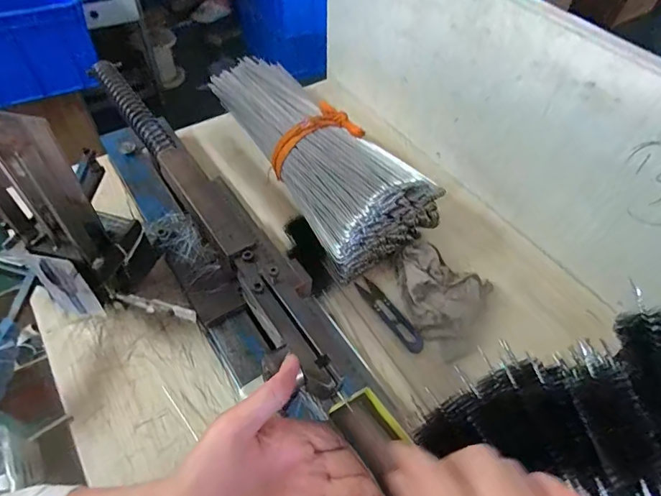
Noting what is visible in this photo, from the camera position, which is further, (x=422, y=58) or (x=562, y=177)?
(x=422, y=58)

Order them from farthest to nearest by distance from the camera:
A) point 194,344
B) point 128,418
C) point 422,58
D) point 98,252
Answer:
point 422,58
point 194,344
point 128,418
point 98,252

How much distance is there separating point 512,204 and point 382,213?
242 mm

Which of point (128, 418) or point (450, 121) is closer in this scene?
point (128, 418)

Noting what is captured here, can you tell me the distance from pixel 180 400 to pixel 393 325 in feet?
0.84

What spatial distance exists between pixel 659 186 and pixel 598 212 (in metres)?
0.08

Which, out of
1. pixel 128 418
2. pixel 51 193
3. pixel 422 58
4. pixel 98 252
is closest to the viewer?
pixel 51 193

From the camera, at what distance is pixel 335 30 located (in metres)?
0.79

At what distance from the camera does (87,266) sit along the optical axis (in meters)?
0.39

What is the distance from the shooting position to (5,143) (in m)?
0.30

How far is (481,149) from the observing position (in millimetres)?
597

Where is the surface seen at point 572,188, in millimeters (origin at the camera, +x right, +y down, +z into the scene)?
(299, -73, 524)

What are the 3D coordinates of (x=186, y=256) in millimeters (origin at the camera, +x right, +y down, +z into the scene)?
(-172, 10, 505)

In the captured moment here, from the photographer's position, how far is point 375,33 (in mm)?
704

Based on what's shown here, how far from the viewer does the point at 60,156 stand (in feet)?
1.05

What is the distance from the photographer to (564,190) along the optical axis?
0.54 metres

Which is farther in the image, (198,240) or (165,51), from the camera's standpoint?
(165,51)

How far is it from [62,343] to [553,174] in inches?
24.77

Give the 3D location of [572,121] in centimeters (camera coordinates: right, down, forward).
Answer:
(26.8, -14.1, 47.0)

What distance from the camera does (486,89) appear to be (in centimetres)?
55.4

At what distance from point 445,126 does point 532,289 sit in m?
0.27

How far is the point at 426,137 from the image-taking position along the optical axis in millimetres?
709

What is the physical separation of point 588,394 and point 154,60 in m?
2.55
